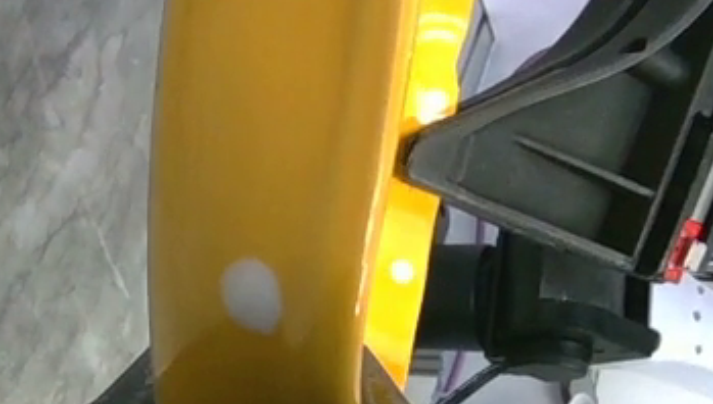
Looking at the surface at x=528, y=68 and the surface at x=329, y=78, what sits nearer the lens is the surface at x=329, y=78.
The surface at x=113, y=325 has a depth from the camera of 32.8 centimetres.
Relative to the camera, the surface at x=264, y=141 sits at a depth of 8.8 centimetres.
